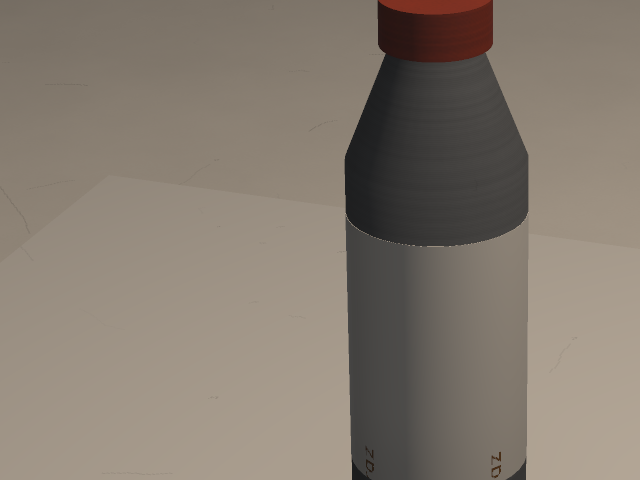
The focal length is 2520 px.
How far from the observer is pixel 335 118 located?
3.253ft

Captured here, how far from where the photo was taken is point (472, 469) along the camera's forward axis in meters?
0.68

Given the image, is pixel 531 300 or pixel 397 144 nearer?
pixel 397 144

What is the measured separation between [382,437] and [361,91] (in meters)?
0.35

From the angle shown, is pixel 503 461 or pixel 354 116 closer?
pixel 503 461

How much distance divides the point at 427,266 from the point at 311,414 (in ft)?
0.39

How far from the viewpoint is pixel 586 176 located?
36.65 inches

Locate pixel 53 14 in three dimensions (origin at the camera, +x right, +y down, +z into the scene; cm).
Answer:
(-11.8, -10.0, 111.6)

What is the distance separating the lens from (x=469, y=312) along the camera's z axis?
2.179ft

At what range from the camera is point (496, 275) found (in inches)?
26.14

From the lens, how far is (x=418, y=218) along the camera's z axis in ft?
2.14

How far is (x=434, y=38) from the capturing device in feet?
2.11

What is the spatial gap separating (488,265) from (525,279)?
0.02 m

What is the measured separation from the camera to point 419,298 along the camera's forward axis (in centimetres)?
66.2

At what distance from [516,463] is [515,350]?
1.39 inches

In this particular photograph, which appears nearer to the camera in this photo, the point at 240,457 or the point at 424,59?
the point at 424,59

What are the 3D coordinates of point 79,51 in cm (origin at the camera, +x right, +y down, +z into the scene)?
(-10.2, -8.0, 107.1)
